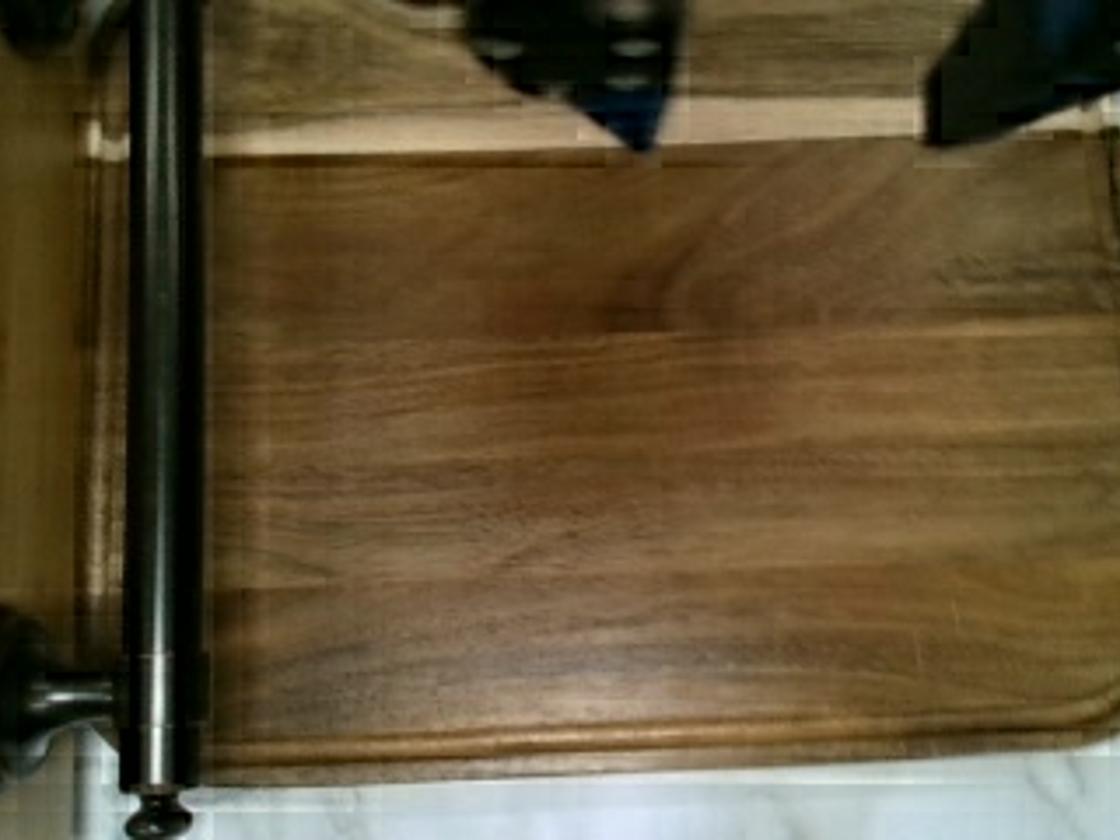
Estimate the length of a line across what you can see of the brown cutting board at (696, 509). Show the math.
Actual span ~ 22.0 cm
Edges: (686, 152), (704, 764)
Span in pixels = sqrt((704 - 686)**2 + (764 - 152)**2) = 612 px
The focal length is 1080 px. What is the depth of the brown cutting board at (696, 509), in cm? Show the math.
Depth = focal length * actual span / span in pixels = 1080 * 22.0 / 612 = 38.8 cm
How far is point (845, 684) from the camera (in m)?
0.367
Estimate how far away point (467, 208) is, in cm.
39.9
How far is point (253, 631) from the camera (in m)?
0.365
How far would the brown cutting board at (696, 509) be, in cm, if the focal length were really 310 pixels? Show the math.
Depth = focal length * actual span / span in pixels = 310 * 22.0 / 612 = 11.1 cm
